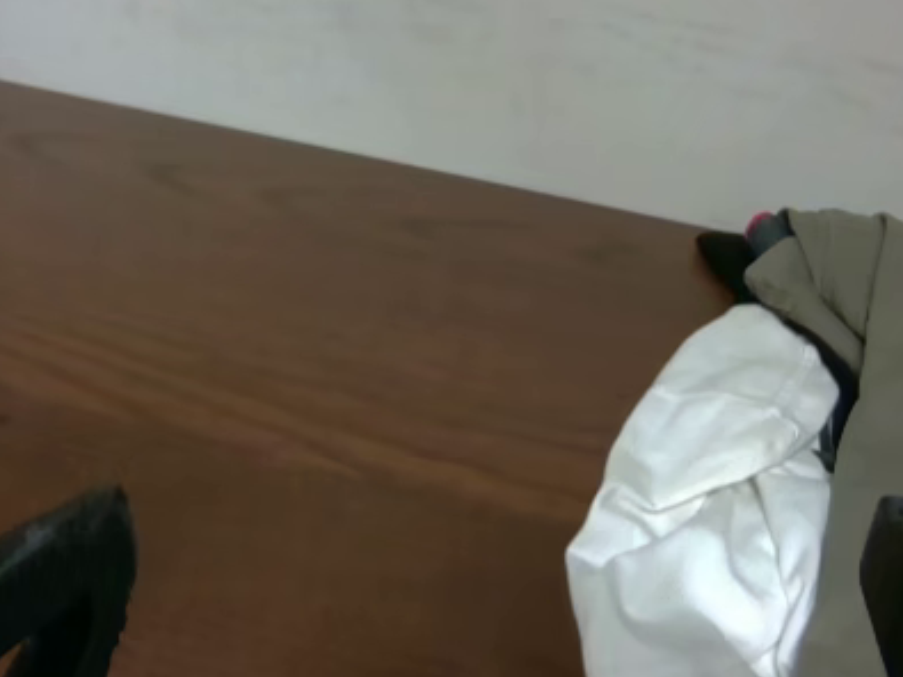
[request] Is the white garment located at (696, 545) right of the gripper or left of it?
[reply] right
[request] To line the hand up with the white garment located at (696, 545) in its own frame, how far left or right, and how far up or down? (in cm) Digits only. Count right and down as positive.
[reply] 7.7, 14.5
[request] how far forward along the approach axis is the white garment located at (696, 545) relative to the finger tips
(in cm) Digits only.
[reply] 15.1
